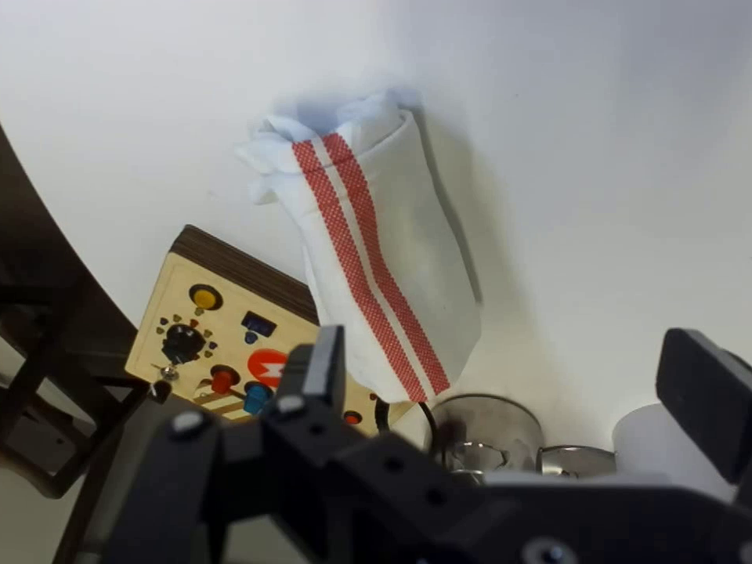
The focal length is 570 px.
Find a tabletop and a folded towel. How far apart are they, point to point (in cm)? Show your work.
Tabletop: pixel (619, 196), depth ≈ 31.8 cm
Folded towel: pixel (377, 248), depth ≈ 29.4 cm
Gap across the image ≈ 13.7 cm
Depth gap = 31.8 - 29.4 = 2.4 cm
Straight-line distance = √(gap across the image² + depth gap²) = √(13.7² + 2.4²) = 13.9 cm
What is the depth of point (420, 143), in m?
0.31
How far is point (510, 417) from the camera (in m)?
0.44
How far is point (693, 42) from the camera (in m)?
0.26
